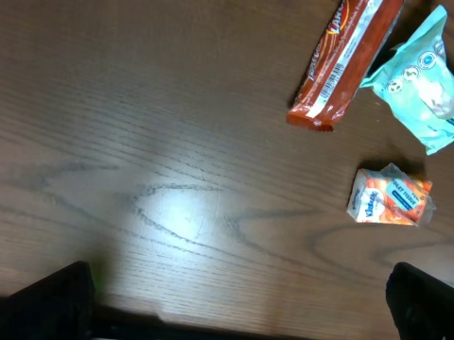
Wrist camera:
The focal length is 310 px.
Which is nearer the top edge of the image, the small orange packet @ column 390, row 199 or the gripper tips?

The small orange packet @ column 390, row 199

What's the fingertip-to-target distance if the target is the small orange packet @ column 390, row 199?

268 mm

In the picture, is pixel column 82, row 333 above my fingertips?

No

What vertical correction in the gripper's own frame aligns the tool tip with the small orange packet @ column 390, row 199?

Down by 93 mm

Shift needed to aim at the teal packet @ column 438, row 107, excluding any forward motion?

Right by 176 mm and up by 4 mm

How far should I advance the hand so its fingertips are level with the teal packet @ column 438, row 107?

196 mm

